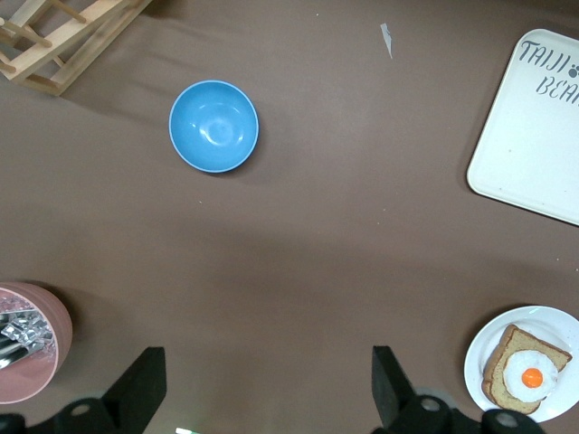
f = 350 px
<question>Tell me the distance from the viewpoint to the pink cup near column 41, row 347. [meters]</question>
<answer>about 0.60 m</answer>
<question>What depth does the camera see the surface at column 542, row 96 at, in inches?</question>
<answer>about 22 in</answer>
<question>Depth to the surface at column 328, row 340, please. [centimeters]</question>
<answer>about 62 cm</answer>
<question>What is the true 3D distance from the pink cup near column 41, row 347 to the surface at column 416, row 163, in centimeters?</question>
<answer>about 71 cm</answer>
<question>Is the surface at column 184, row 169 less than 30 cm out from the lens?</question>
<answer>no</answer>
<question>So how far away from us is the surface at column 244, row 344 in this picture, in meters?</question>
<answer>about 0.63 m</answer>
